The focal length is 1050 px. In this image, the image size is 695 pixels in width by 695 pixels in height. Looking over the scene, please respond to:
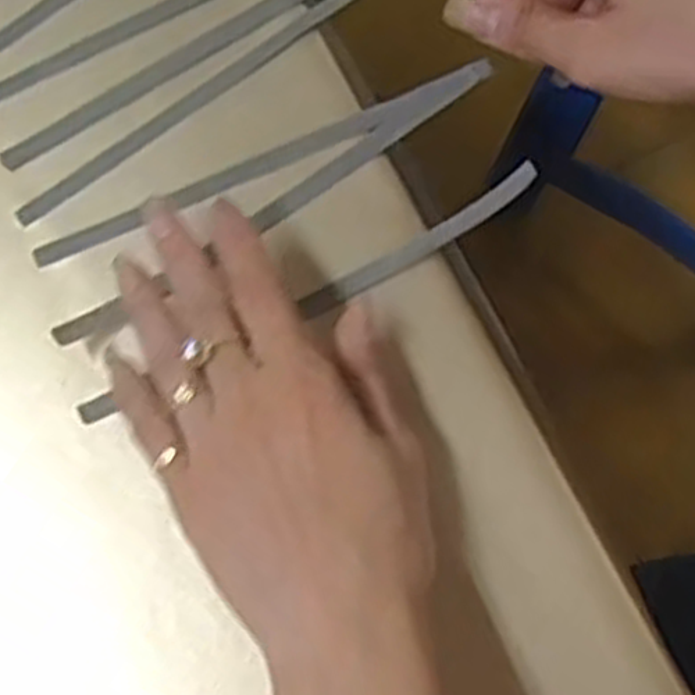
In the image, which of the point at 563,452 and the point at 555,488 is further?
the point at 563,452

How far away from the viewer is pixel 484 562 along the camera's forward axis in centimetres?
36.7

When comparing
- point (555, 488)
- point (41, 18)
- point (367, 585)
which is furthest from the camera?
point (41, 18)

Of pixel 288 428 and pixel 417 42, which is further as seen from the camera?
pixel 417 42

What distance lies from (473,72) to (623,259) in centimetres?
71.5

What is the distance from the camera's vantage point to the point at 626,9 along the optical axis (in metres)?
0.328

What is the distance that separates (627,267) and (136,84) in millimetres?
760

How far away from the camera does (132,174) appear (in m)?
0.410

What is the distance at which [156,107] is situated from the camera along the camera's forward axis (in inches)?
16.50

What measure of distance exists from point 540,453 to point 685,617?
0.169 metres

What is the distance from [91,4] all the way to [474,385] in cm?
22.2

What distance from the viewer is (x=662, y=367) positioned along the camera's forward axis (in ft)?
3.653

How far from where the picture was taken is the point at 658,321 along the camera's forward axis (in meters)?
1.097

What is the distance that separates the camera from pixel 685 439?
112.5 centimetres

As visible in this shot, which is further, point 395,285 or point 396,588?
point 395,285

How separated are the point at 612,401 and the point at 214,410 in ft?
2.834

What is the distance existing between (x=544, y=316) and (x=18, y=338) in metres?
0.796

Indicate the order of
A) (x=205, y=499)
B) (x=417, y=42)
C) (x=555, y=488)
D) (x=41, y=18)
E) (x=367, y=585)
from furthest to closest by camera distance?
(x=417, y=42), (x=41, y=18), (x=555, y=488), (x=205, y=499), (x=367, y=585)

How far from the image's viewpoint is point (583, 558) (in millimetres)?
365

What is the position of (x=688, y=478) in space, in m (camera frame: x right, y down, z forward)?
(0.368, 0.142, 1.131)

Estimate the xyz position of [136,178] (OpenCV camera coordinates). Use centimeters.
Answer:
(-8.3, -6.6, 41.0)

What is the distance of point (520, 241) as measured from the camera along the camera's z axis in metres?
1.090

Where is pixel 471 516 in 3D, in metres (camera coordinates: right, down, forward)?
(0.044, 0.060, 0.372)
